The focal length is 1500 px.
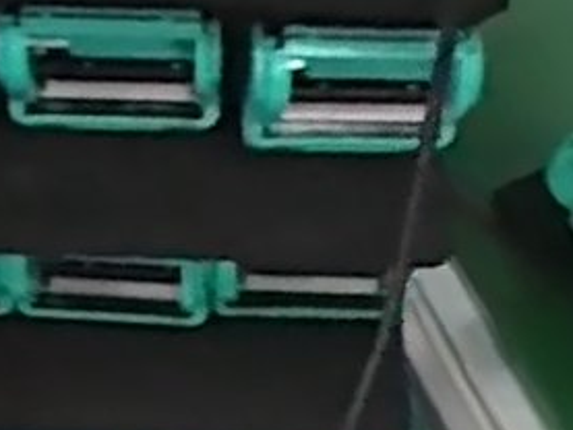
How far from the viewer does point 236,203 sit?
21.00 inches

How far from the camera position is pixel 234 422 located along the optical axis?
0.579 metres

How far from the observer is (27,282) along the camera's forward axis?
0.583m

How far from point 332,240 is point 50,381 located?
134 millimetres

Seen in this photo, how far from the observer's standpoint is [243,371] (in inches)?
23.44

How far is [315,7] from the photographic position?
1.630 ft

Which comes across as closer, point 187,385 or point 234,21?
point 234,21

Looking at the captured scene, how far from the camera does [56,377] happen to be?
1.937 feet

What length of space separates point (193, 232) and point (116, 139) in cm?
6.0

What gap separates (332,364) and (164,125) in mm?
120

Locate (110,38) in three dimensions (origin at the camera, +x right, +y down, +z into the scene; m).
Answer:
(-0.059, -0.060, 0.505)

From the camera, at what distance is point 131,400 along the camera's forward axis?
1.917 ft

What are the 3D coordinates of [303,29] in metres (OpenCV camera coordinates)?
(0.005, -0.061, 0.492)

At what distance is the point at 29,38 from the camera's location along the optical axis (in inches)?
20.12

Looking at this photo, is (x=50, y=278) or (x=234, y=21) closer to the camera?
(x=234, y=21)

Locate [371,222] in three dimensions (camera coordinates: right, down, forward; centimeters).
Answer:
(3.0, 0.3, 53.7)

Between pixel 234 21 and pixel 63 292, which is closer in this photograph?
pixel 234 21

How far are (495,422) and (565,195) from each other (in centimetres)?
10.4

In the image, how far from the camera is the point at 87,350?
59.7cm

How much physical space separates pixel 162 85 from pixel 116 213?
0.183ft

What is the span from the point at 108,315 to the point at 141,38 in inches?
5.38
